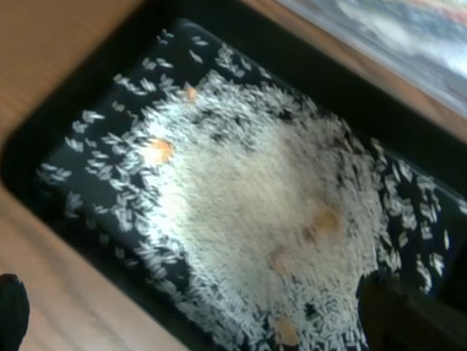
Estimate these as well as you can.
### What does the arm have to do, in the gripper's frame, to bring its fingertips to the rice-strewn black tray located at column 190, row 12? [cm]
right by 0.1 centimetres; up by 3.5 centimetres; forward by 24.6 centimetres

